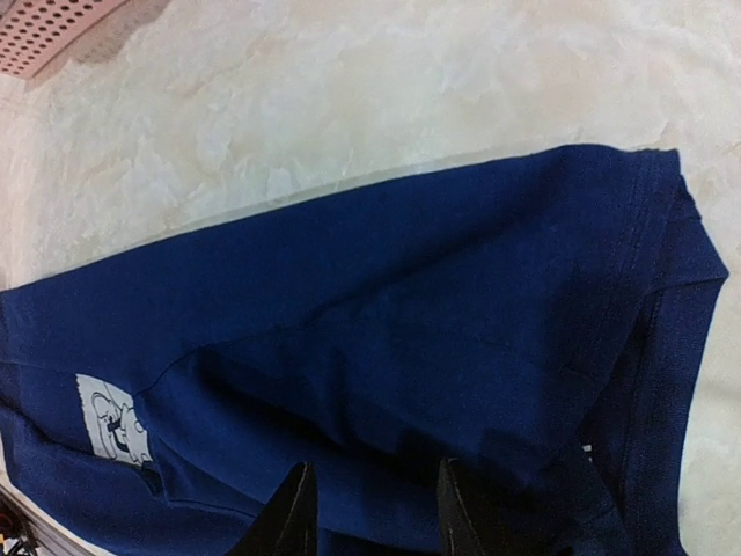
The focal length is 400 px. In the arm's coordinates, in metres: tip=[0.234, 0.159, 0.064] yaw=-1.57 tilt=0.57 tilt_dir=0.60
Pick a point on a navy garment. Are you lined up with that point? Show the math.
Navy garment: at (500, 315)
Spot straight below the gripper: (420, 422)
Offset right in the picture ~ 0.028 m
Offset up in the picture ~ 0.040 m
Picture right, in the arm's axes = (cos(yaw), sin(yaw)) = (cos(-1.57), sin(-1.57)) = (0.001, -1.000)
Picture up, in the arm's axes = (-sin(yaw), cos(yaw)) = (1.000, 0.001)
Move = offset right * picture right + offset up * picture up = 0.028 * (0.001, -1.000) + 0.040 * (1.000, 0.001) = (0.040, -0.028) m
Target = tip + move = (0.234, 0.159) + (0.040, -0.028) = (0.274, 0.131) m
Distance to move = sqrt(0.040**2 + (-0.028)**2) = 0.049 m
Lined up (within 0.02 m)? 0.049 >= 0.02, so no
